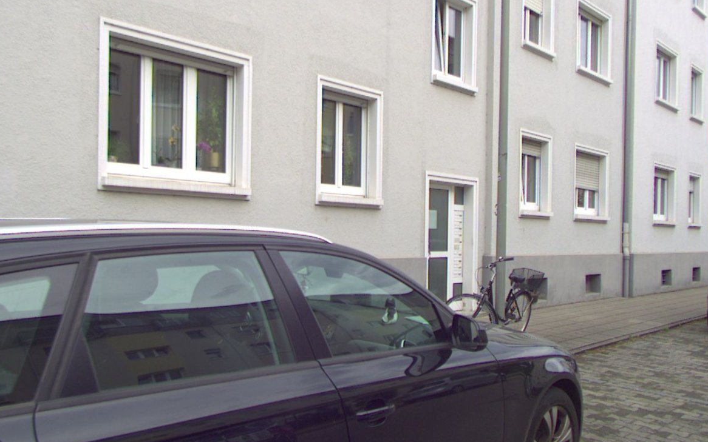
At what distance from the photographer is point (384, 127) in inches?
346

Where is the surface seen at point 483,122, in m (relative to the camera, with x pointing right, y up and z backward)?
(2.24, 1.66, -10.97)

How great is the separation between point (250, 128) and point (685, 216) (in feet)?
50.5

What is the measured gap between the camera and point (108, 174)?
232 inches

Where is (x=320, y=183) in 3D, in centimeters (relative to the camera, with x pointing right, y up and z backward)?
(-47, 48, -814)

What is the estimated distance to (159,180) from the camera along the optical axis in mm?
6018

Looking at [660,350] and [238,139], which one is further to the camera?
[660,350]

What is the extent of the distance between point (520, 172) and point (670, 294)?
663 cm

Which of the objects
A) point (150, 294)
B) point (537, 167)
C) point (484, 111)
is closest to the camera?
point (150, 294)

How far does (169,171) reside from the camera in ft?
21.0

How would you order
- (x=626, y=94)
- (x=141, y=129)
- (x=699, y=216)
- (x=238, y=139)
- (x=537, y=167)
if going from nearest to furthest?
(x=141, y=129), (x=238, y=139), (x=537, y=167), (x=626, y=94), (x=699, y=216)

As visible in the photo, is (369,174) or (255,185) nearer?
(255,185)

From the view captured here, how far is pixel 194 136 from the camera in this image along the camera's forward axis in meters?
6.64

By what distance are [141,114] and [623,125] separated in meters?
12.7

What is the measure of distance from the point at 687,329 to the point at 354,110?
21.5ft

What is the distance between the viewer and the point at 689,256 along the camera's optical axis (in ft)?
59.8

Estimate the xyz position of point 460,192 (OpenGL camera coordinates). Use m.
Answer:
(1.85, 0.48, -10.97)

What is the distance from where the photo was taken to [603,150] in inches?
570

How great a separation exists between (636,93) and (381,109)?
30.8 feet

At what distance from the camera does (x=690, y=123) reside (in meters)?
18.4

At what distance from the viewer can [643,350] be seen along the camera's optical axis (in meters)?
8.47

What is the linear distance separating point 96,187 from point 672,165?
53.0 ft

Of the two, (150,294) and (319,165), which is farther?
(319,165)
